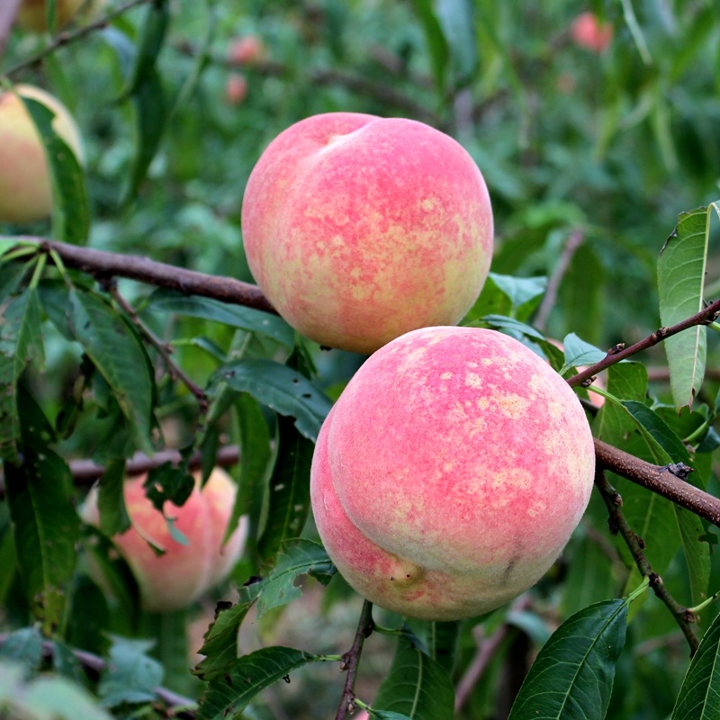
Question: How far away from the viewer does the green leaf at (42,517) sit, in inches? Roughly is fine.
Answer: 19 inches

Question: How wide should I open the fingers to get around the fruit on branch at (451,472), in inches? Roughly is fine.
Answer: 3 inches

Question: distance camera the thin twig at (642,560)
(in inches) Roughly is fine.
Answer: 15 inches

